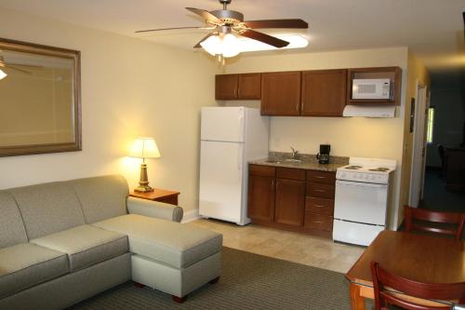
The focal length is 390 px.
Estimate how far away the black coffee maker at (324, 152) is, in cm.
532.4
